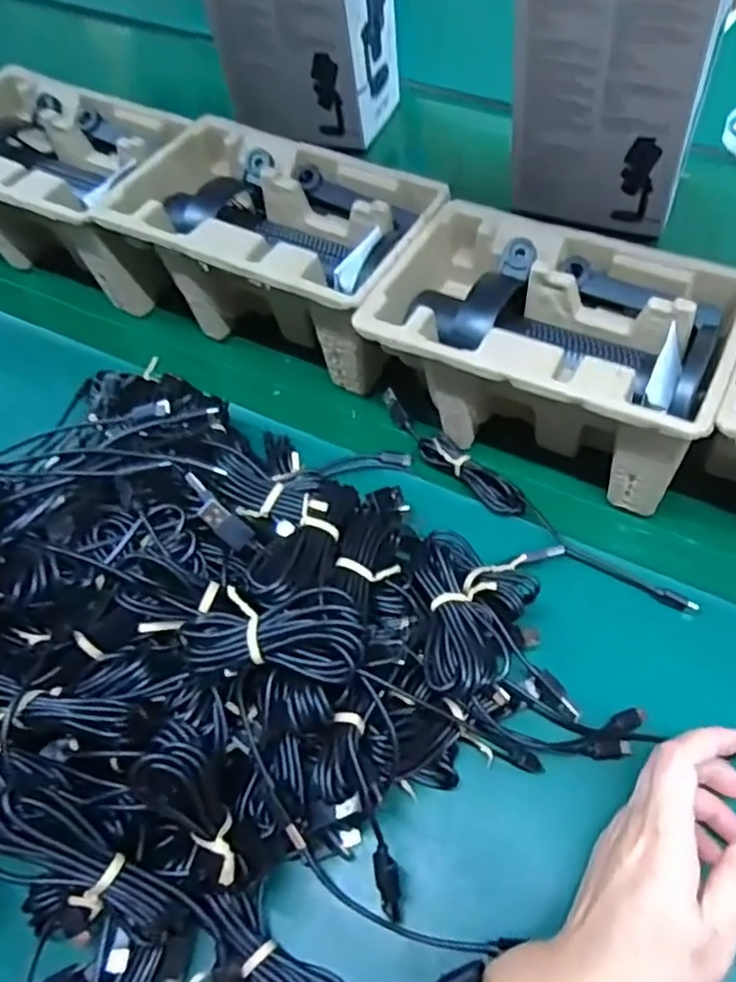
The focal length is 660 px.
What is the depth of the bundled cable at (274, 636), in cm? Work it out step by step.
Edges: (185, 635), (365, 635)
Actual size ≈ 8.8 cm
Size in the image = 365 - 185 = 180 px
Depth = focal length * actual size / size in the image = 660 * 8.8 / 180 = 32.3 cm
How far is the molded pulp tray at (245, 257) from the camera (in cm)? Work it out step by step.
Edges: (93, 214), (448, 193)
Actual size ≈ 28.5 cm
Size in the image = sqrt((448 - 93)^2 + (214 - 193)^2) = 356 px
Depth = focal length * actual size / size in the image = 660 * 28.5 / 356 = 52.8 cm
